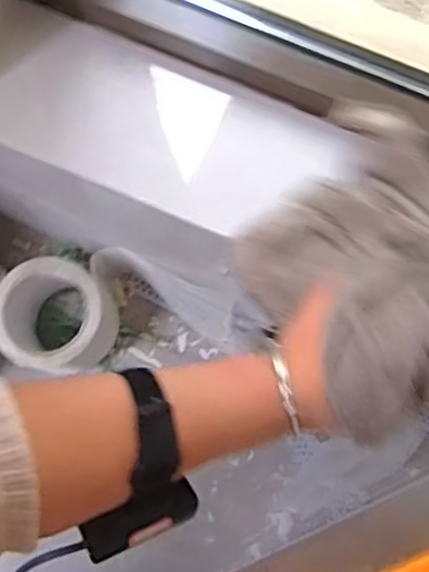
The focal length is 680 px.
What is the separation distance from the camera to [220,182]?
1.688ft

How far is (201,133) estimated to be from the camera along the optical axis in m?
0.528

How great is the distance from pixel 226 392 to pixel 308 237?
0.435ft

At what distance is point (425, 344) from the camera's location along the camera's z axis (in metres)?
0.413

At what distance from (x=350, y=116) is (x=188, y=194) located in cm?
13.4

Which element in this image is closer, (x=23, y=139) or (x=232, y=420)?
(x=232, y=420)

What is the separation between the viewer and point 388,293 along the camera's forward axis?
0.419m

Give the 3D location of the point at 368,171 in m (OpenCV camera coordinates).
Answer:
(0.112, -0.083, 0.482)

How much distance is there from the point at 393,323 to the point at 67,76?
31.4 cm

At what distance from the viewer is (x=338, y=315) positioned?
1.371 ft

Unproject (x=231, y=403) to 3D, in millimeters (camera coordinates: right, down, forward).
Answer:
(11, 69, 407)

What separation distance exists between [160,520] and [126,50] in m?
0.351

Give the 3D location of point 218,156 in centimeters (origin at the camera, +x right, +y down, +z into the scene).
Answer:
(0.4, -10.0, 52.0)

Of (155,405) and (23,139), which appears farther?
(23,139)

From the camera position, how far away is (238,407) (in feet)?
1.337

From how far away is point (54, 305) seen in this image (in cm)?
78.7

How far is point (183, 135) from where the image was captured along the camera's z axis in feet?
1.730

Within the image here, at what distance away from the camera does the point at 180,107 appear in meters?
0.534

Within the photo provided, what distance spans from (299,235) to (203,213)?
7.7 cm

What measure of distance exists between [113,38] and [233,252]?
0.667 feet
